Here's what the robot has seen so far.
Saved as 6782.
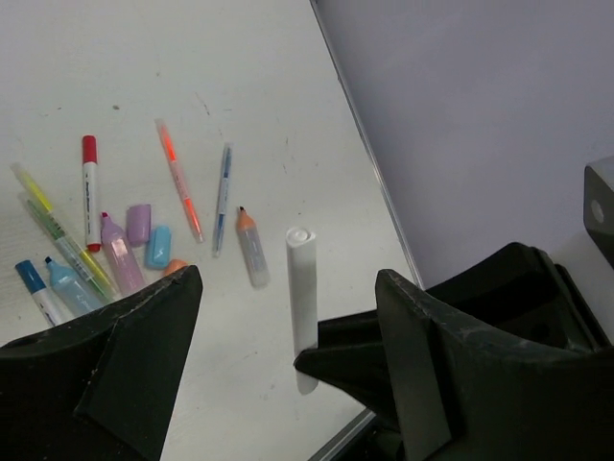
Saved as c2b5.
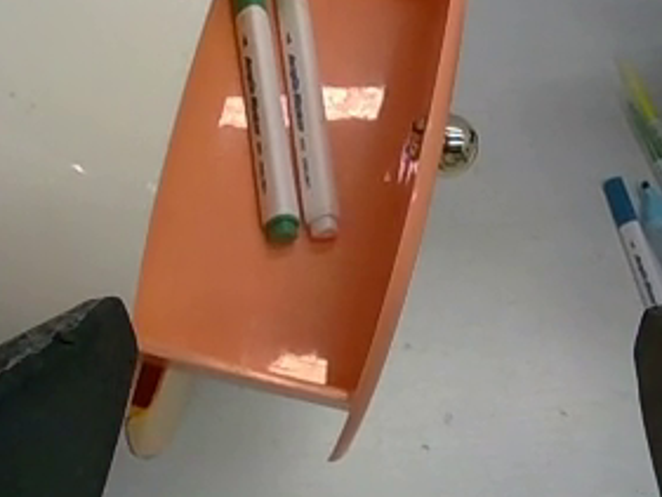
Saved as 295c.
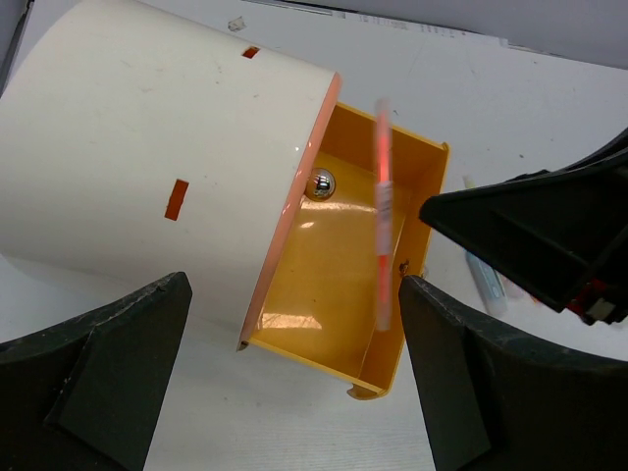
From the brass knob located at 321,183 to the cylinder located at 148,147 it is 10.8 centimeters.
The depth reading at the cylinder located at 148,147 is 20.8 centimeters.
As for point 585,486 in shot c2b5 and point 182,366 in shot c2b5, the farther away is point 585,486 in shot c2b5.
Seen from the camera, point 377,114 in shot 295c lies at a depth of 54.9 centimeters.
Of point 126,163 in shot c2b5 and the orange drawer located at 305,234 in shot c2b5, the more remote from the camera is the orange drawer located at 305,234 in shot c2b5.
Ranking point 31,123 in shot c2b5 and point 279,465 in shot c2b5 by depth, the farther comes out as point 279,465 in shot c2b5.
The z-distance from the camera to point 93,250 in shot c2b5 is 26.8 centimeters.
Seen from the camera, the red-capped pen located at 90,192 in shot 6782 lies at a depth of 38.1 centimeters.
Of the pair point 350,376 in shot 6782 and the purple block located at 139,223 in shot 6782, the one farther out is the purple block located at 139,223 in shot 6782.
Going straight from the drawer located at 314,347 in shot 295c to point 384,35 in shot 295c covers 51.8 centimeters.
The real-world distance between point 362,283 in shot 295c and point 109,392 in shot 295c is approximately 28.8 centimeters.
